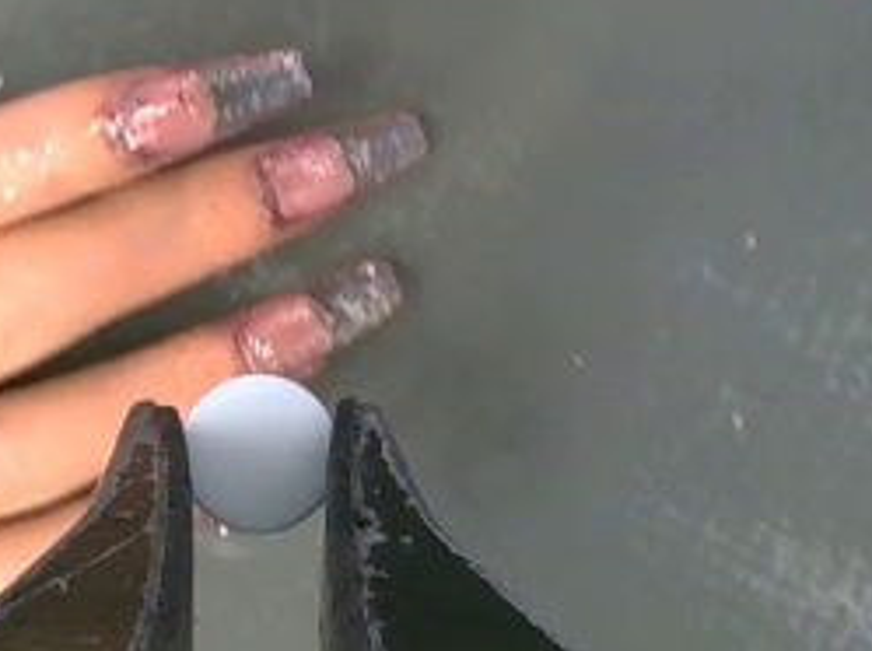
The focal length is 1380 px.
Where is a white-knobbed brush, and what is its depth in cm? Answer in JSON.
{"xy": [260, 449], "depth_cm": 13.2}
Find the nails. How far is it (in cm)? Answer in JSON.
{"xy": [260, 89], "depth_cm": 16.8}
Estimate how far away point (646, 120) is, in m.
0.18
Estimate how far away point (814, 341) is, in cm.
18.0
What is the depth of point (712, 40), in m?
0.18
